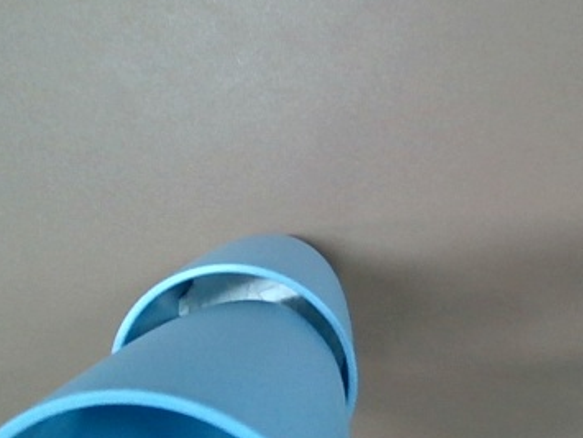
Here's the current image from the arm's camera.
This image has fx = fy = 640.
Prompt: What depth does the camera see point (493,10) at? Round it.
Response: ~0.28 m.

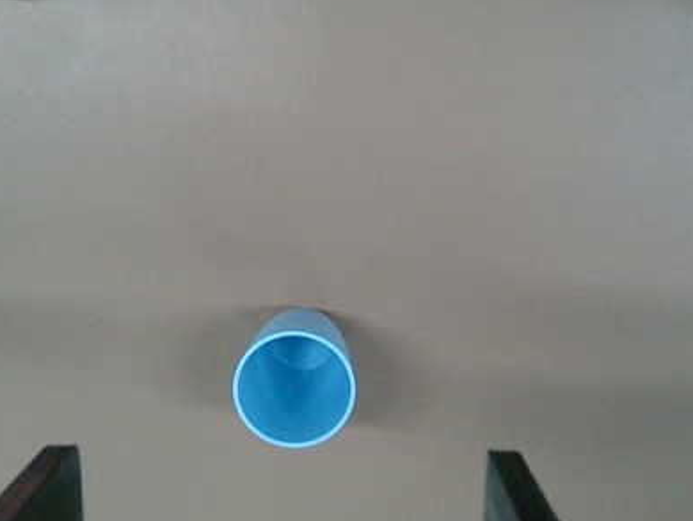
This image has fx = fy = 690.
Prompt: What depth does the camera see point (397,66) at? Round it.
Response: ~0.51 m.

